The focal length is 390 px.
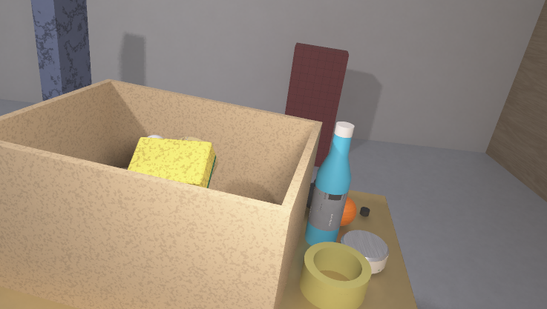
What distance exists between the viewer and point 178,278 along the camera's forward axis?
46.5 cm

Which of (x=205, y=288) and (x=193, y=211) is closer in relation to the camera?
(x=193, y=211)

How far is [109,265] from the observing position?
0.482 m

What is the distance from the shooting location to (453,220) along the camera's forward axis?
8.468 ft

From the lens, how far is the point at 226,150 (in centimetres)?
71.4

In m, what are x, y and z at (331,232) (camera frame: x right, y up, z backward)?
(0.103, -0.139, -0.690)

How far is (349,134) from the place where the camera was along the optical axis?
24.66 inches

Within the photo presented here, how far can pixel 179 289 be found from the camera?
0.471 meters

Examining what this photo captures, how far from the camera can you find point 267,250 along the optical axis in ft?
1.377

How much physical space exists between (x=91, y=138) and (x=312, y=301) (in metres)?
0.465

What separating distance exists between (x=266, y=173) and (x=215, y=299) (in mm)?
290

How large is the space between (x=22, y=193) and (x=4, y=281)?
159 millimetres

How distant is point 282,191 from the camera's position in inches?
28.40

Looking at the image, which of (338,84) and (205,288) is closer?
(205,288)

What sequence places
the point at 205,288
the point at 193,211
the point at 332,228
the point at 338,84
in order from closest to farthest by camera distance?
the point at 193,211
the point at 205,288
the point at 332,228
the point at 338,84

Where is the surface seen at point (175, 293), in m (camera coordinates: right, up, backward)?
(-0.118, -0.169, -0.476)

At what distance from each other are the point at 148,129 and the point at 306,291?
1.340 feet

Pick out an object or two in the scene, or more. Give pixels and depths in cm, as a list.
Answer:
- bottle (330, 189): 65.2 cm
- sponge (174, 160): 53.2 cm
